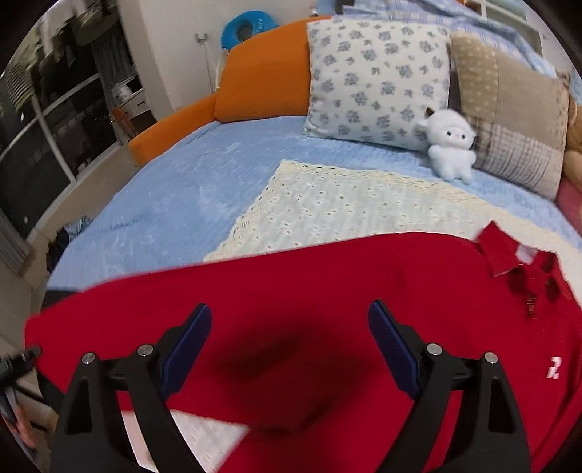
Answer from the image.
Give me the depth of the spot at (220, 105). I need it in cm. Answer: roughly 80 cm
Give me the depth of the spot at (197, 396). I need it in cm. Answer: roughly 18 cm
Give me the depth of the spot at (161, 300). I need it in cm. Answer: roughly 24 cm
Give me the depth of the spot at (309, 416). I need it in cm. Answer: roughly 16 cm
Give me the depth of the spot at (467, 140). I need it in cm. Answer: roughly 34 cm
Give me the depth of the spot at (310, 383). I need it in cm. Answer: roughly 18 cm
